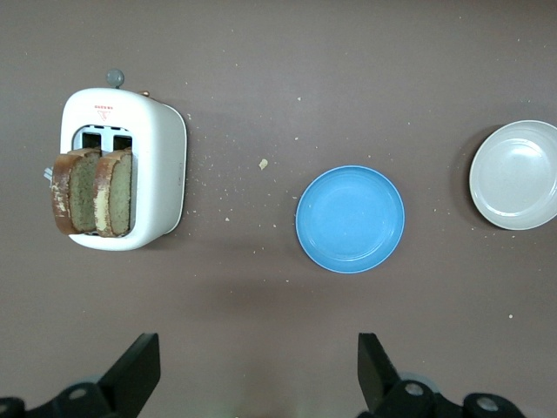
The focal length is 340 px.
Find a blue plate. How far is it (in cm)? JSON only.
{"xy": [351, 209], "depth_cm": 62.7}
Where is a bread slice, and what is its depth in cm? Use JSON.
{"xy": [74, 167], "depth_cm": 38.9}
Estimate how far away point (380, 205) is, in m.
0.624
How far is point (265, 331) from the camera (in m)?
0.666
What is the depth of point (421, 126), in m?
0.611
